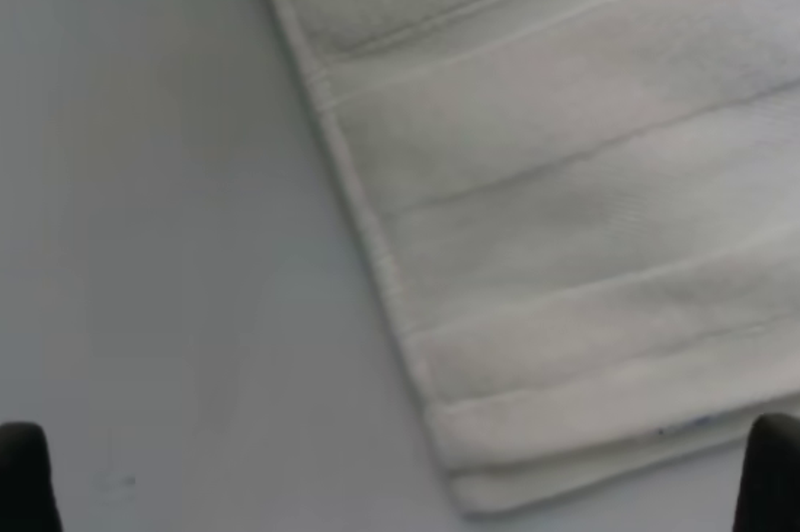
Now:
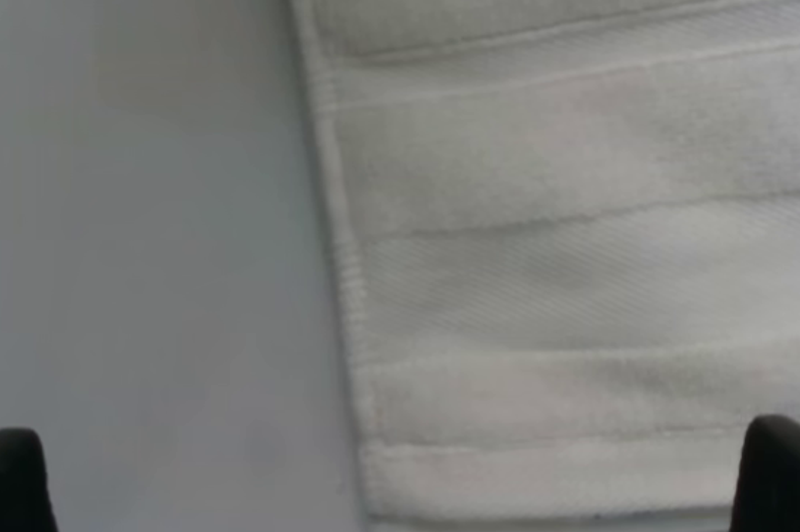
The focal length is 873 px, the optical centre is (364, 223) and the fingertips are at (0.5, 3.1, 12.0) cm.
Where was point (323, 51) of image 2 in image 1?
[314, 53]
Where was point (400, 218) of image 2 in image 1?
[414, 191]
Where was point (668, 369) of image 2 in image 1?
[696, 279]
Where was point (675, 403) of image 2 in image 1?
[710, 310]
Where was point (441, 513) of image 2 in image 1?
[510, 456]
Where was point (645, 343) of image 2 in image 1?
[667, 260]
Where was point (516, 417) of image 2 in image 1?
[561, 354]
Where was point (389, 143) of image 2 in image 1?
[389, 123]
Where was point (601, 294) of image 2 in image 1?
[615, 222]
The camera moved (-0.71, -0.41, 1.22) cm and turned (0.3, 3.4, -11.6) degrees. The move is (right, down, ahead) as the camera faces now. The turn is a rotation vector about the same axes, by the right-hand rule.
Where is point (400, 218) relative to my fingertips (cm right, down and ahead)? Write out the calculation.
Same point in image 1: (414, 191)
Lens distortion: small
Corrected for the turn = (414, 191) rotated by (-0.3, -3.4, 11.6) degrees = (367, 201)
Shift in x = 367 - 400 = -33 px
Pixels from centre = 367 - 364 = 3 px
Depth = (focal length · move right - pixels from centre · move ahead) / shift = (873 · (-0.71) - 3 · 1.22) / (-33) = (-619.83 - 3.66) / (-33) = -623.49 / (-33) = 18.9 cm
Right of the camera = (x - centre x) · depth / focal length = (400 - 364) · 18.9 / 873 = 0.8 cm
Down from the camera = (y - centre y) · depth / focal length = (218 - 223) · 18.9 / 873 = -0.1 cm
Offset = (right, down, depth) - fingertips = (0.8, -0.1, 18.9) - (0.5, 3.1, 12.0) = (0.3, -3.2, 6.9) cm
Would closing now pinch that exact spot? no
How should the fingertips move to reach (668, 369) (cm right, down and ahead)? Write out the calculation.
Same point in image 1: (696, 279)
Lens distortion: small
Corrected for the turn = (696, 279) rotated by (-0.3, -3.4, 11.6) degrees = (620, 342)
Shift in x = 620 - 668 = -48 px
Pixels from centre = 620 - 364 = 256 px
Depth = (focal length · move right - pixels from centre · move ahead) / shift = (873 · (-0.71) - 256 · 1.22) / (-48) = (-619.83 - 312.32) / (-48) = -932.15 / (-48) = 19.4 cm
Right of the camera = (x - centre x) · depth / focal length = (668 - 364) · 19.4 / 873 = 6.8 cm
Down from the camera = (y - centre y) · depth / focal length = (369 - 223) · 19.4 / 873 = 3.2 cm
Offset = (right, down, depth) - fingertips = (6.8, 3.2, 19.4) - (0.5, 3.1, 12.0) = (6.3, 0.1, 7.4) cm
Would closing now pinch that exact spot? no
